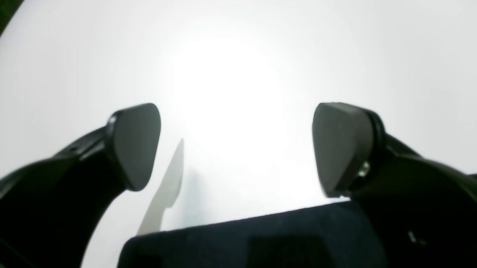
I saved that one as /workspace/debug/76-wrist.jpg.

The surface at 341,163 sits 0.07 meters from the camera.
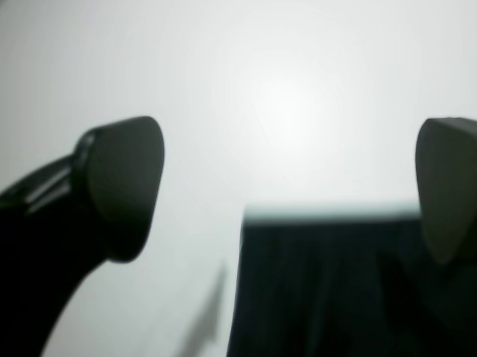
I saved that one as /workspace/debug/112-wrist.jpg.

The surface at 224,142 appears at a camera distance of 0.27 meters.
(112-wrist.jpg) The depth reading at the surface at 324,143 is 0.24 meters.
